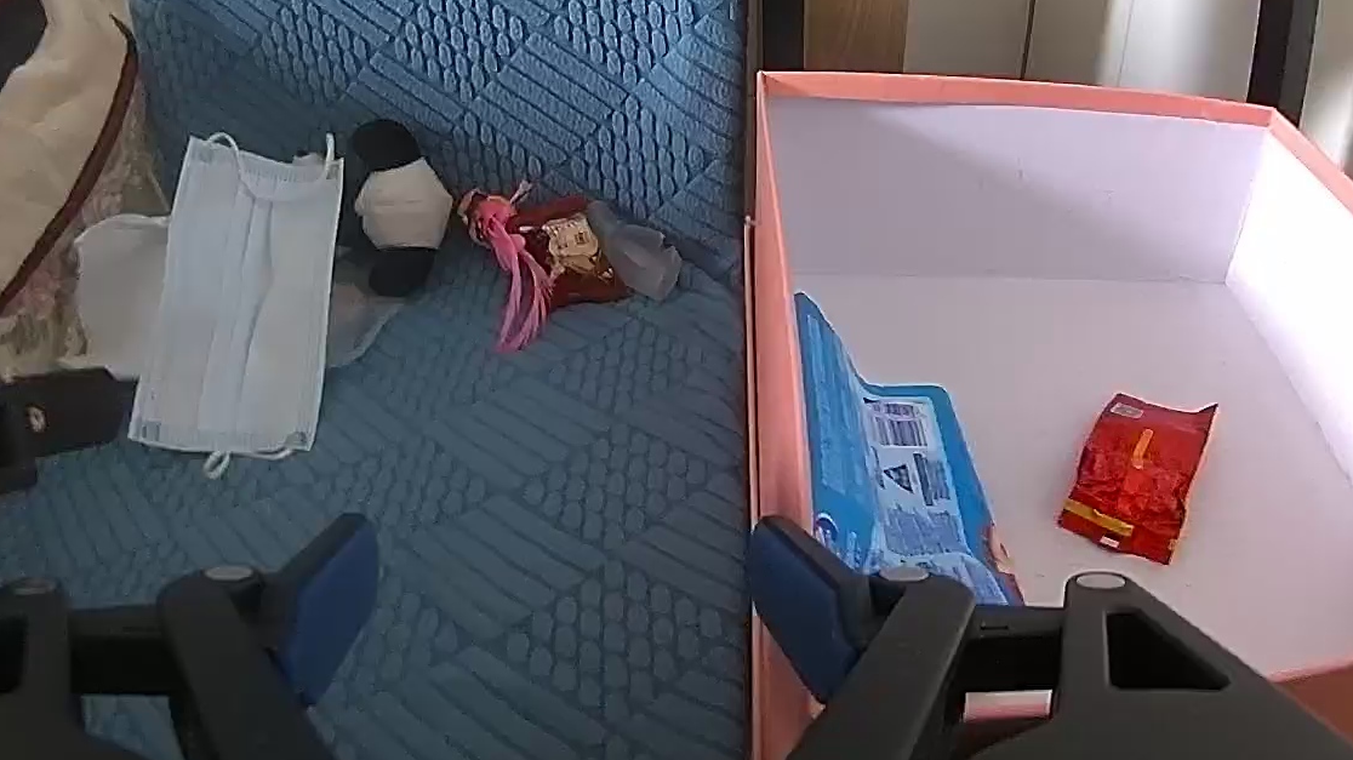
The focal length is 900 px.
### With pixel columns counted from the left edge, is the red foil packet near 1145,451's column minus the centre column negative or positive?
Positive.

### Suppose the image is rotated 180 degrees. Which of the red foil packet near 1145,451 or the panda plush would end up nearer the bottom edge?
The panda plush.

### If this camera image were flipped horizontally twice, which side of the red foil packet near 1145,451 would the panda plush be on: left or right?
Left.

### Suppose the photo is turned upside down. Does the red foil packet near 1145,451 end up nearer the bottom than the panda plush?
No.

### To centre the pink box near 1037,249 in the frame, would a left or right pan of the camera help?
Right.

